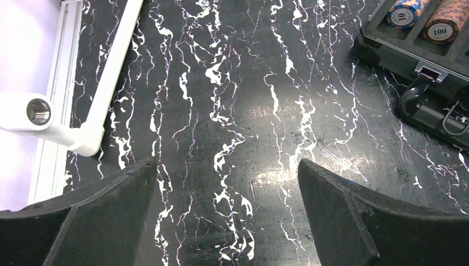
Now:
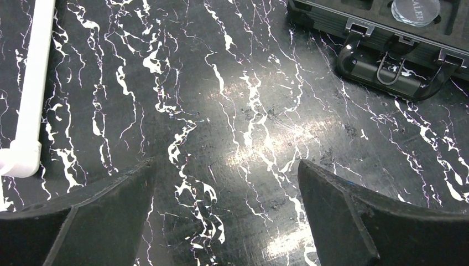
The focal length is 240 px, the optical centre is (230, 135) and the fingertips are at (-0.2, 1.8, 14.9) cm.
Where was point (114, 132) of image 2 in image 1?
[168, 131]
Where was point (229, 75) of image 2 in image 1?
[284, 97]
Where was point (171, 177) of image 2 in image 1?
[213, 184]
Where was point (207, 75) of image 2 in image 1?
[263, 94]
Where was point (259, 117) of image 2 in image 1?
[307, 143]
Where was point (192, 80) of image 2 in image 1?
[249, 96]
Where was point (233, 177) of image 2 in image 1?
[272, 197]
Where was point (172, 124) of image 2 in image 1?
[222, 134]
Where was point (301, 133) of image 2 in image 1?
[348, 167]
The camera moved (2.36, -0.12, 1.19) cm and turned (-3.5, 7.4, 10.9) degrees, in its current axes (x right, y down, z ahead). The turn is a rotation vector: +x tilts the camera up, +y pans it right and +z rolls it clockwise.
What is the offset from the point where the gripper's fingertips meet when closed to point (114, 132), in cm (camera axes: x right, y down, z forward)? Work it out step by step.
Match in image 1: (168, 131)
Lens distortion: small
Corrected for the turn = (168, 131) rotated by (3.5, -7.4, -10.9) degrees = (133, 131)
Disparity in x = 133 − 114 = 19 px
Pixels from centre = 133 − 230 = -97 px
Depth = (focal length × move right − pixels from centre × move ahead) ÷ disparity = (240 × 2.36 − (-97) × 1.19) ÷ 19 = (566.4 − (-115.43)) ÷ 19 = 681.83 ÷ 19 = 35.9 cm
Right of the camera = (x − centre x) × depth ÷ focal length = (114 − 230) × 35.9 ÷ 240 = -17.4 cm
Down from the camera = (y − centre y) × depth ÷ focal length = (132 − 135) × 35.9 ÷ 240 = -0.4 cm
Offset = (right, down, depth) − fingertips = (-17.4, -0.4, 35.9) − (-0.2, 1.8, 14.9) = (-17.2, -2.2, 21.0) cm
Between the fingers? no
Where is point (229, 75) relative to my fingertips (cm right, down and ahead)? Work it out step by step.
Match in image 1: (284, 97)
Lens distortion: small, but the point shifts too little to triangulate reliably
Estimated depth ≈ 36.3 cm
Right of the camera = (x − centre x) × depth ÷ focal length = (229 − 230) × 36.3 ÷ 240 = -0.2 cm
Down from the camera = (y − centre y) × depth ÷ focal length = (75 − 135) × 36.3 ÷ 240 = -9.1 cm
Offset = (right, down, depth) − fingertips = (-0.2, -9.1, 36.3) − (-0.2, 1.8, 14.9) = (0.0, -10.9, 21.4) cm
Between the fingers? no
